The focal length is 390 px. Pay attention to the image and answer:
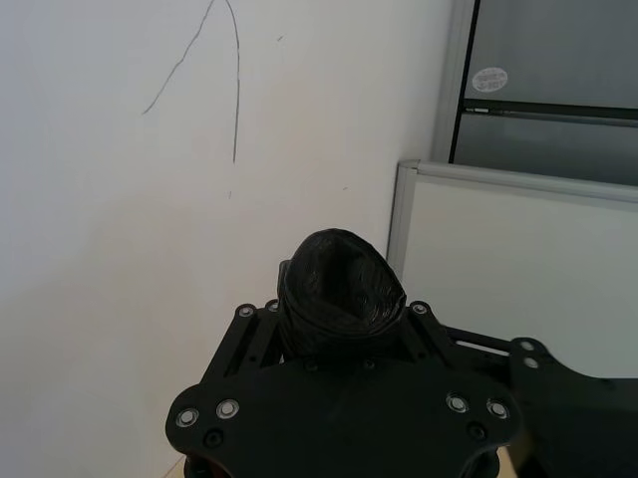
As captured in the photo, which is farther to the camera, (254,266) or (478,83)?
(478,83)

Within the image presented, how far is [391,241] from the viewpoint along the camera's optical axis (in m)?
0.986

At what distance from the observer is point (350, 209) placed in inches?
24.58

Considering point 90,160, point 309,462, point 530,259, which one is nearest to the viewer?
point 309,462

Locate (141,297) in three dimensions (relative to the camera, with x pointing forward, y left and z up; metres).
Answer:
(0.259, 0.117, -0.038)

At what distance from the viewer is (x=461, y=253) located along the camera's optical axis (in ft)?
3.014

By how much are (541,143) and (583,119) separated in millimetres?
122

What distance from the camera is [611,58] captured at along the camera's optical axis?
3.515ft

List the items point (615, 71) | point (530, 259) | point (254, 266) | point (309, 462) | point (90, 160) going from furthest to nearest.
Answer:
point (615, 71) > point (530, 259) > point (254, 266) > point (90, 160) > point (309, 462)

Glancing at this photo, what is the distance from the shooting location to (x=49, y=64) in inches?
6.62

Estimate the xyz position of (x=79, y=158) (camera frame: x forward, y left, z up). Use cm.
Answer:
(19.9, 12.2, 4.2)

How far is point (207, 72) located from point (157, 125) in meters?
0.055

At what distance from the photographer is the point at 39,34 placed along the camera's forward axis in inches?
6.34

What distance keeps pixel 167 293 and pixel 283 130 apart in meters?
0.187

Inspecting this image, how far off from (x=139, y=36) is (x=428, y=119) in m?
1.075

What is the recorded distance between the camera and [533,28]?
1.121m

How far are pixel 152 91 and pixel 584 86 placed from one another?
128.5 centimetres

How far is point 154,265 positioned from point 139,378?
0.263 ft

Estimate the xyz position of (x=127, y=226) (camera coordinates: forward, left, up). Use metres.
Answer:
(0.238, 0.117, 0.009)

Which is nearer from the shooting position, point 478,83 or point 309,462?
point 309,462

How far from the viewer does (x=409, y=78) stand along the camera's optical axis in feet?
2.631

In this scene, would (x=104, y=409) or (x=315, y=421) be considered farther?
(x=104, y=409)

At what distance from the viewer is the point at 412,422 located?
0.101 meters
